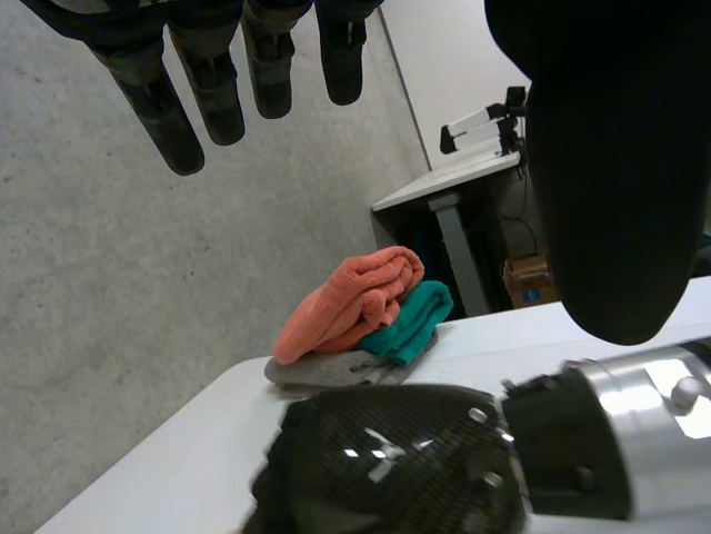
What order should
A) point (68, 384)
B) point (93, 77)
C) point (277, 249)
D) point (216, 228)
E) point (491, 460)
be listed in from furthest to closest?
point (277, 249) > point (216, 228) > point (93, 77) > point (68, 384) > point (491, 460)

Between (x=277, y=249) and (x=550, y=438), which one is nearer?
(x=550, y=438)

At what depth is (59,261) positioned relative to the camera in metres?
0.656

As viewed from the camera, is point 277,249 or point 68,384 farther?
point 277,249

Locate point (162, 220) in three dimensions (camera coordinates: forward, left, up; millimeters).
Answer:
(845, 377, 97)

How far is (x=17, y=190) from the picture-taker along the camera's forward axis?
62.7 centimetres

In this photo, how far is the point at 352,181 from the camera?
1656 millimetres

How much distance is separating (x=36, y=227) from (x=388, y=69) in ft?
6.946

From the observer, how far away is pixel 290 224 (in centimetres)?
123.0

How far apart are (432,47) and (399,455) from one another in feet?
8.448

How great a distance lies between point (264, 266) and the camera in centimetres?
108.9

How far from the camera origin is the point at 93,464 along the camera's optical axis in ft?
2.085

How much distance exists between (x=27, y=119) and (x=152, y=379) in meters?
0.456

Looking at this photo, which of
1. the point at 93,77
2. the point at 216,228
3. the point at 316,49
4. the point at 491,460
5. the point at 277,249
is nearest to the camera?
the point at 491,460

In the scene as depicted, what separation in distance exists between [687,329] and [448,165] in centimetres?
213.1

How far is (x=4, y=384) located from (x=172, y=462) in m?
0.237

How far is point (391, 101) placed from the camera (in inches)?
91.14

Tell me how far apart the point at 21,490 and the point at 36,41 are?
674 millimetres

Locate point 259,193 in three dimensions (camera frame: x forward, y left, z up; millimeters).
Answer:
(1137, 253, 202)

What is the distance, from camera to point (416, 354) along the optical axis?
580 millimetres

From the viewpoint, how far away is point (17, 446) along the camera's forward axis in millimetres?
560

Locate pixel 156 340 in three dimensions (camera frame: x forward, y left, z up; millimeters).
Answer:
(774, 357, -125)

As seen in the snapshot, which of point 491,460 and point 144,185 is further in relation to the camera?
point 144,185
